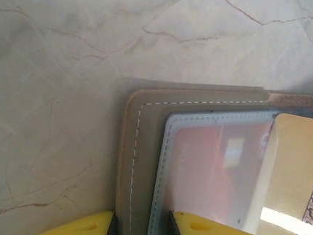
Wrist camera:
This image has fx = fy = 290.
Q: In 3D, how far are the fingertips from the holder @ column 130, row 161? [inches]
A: 0.9
